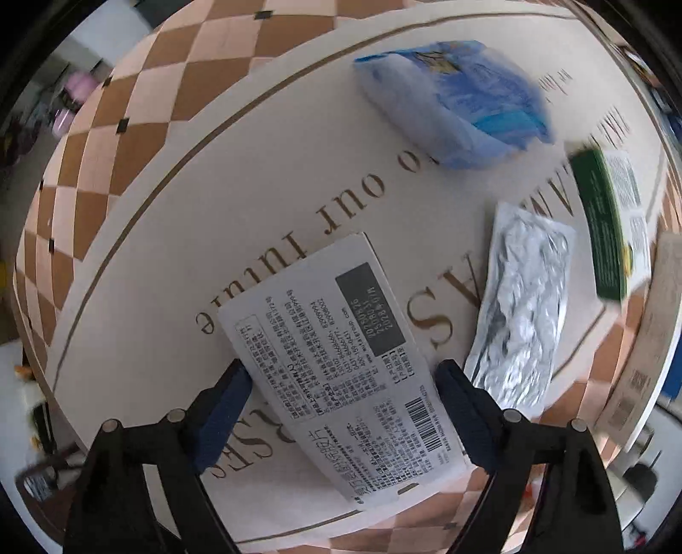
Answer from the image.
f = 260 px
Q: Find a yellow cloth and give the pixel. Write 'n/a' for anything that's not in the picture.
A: n/a
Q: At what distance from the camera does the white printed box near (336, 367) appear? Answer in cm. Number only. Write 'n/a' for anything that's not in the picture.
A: 10.1
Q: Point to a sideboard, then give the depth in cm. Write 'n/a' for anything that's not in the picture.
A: n/a
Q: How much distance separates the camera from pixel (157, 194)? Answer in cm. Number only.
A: 11.5
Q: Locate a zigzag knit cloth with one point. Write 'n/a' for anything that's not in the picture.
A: n/a
